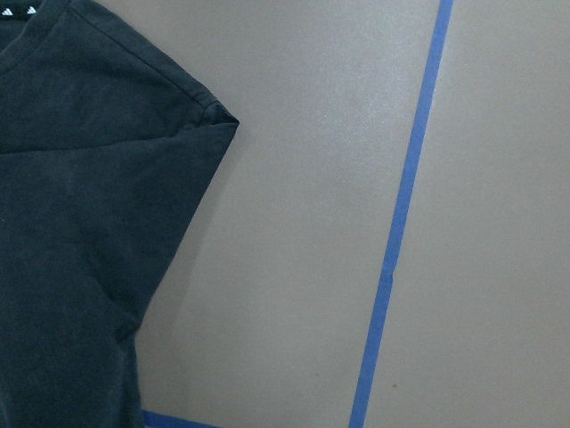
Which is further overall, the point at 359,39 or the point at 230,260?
the point at 359,39

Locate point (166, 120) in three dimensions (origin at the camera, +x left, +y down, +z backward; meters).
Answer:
(0.086, -0.066, -0.298)

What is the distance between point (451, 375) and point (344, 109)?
207 mm

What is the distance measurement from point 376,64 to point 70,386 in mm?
310

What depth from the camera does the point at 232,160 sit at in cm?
30.0

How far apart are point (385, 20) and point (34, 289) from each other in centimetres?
31.8

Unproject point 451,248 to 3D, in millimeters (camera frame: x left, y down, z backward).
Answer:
(-121, 26, -301)

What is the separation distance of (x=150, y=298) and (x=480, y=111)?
0.916 feet

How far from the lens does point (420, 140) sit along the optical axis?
30.9cm

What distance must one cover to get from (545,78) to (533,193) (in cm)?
9.3

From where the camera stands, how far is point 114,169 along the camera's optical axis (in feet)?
0.958

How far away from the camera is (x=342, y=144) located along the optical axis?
1.001 ft

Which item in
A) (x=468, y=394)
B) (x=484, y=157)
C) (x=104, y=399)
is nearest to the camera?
(x=104, y=399)

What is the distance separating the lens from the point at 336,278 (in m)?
0.294

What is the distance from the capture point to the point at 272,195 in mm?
298

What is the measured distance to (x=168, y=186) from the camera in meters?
0.292

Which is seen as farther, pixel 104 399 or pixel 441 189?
pixel 441 189

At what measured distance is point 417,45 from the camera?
0.317 metres

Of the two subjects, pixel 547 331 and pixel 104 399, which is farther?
pixel 547 331

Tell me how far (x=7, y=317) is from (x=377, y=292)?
0.819 feet

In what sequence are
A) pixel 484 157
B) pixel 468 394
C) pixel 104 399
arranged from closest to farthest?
pixel 104 399, pixel 468 394, pixel 484 157

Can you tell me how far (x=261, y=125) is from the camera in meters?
0.304

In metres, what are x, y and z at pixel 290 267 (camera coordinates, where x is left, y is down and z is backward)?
(-0.003, 0.039, -0.293)
